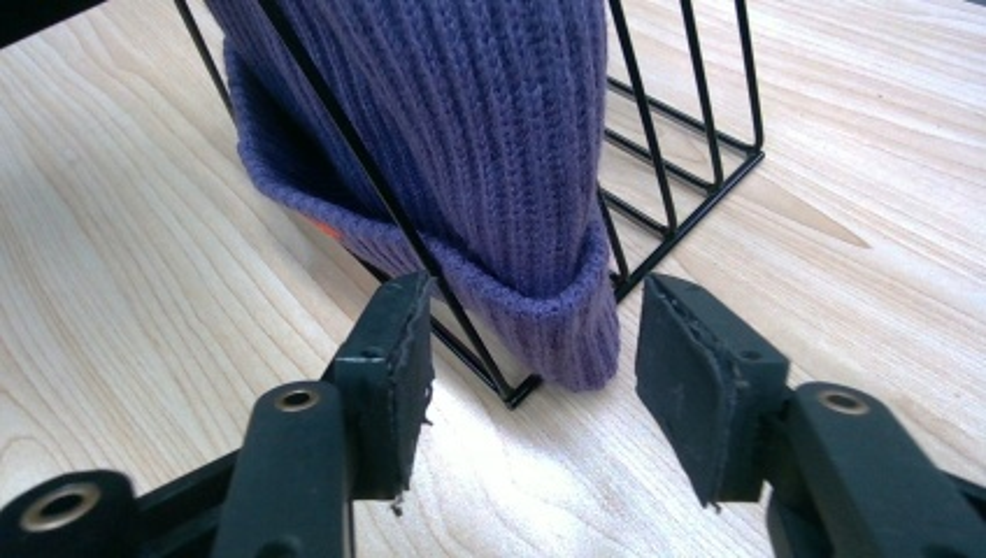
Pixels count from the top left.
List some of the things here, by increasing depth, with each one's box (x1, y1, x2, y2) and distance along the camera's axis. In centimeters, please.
1. purple knitted beanie: [209, 0, 619, 391]; 9.8 cm
2. black wire rack: [174, 0, 765, 409]; 22.7 cm

